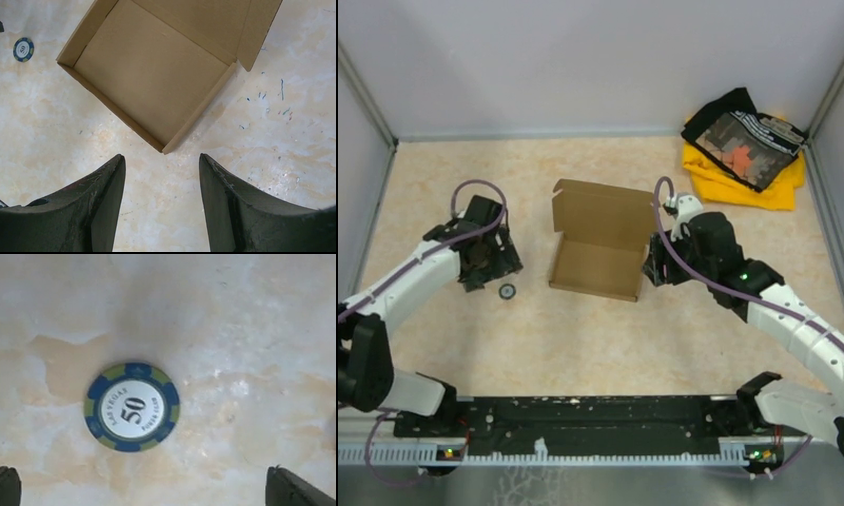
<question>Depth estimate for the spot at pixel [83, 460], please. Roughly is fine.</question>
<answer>Approximately 21cm.</answer>
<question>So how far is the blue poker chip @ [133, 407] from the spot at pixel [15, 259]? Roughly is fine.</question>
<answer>Approximately 7cm.</answer>
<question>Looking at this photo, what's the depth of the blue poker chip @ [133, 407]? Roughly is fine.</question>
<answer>Approximately 20cm.</answer>
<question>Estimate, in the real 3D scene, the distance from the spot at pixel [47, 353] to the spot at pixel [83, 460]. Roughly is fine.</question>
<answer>Approximately 5cm.</answer>
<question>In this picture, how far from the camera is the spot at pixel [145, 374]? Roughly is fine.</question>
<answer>Approximately 20cm.</answer>
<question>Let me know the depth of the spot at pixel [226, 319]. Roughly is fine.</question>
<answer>Approximately 20cm.</answer>
